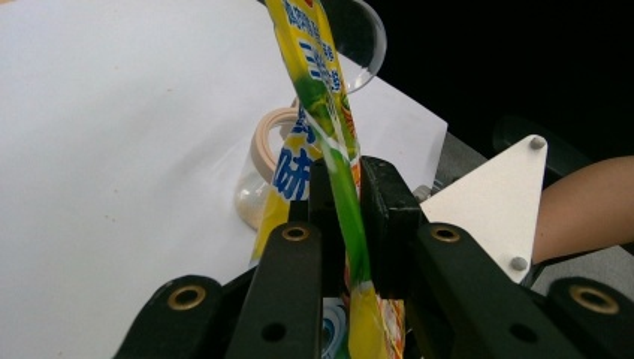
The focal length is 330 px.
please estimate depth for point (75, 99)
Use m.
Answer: About 0.304 m
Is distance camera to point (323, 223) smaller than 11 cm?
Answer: Yes
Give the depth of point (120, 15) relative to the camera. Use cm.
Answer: About 38.3 cm
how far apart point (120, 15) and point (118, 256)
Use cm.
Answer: About 29.9 cm
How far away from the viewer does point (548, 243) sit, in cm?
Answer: About 29.0 cm
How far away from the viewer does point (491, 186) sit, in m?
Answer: About 0.139 m
